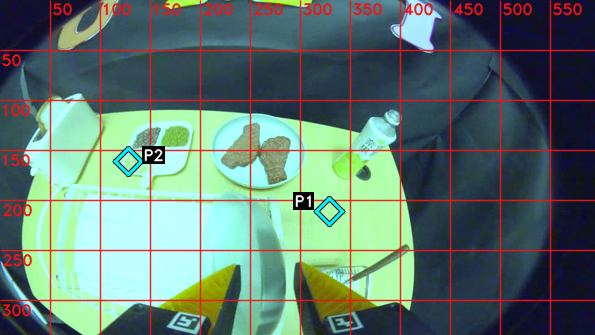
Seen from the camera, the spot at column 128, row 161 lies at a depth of 12.9 in.
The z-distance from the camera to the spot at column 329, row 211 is 16.2 in.
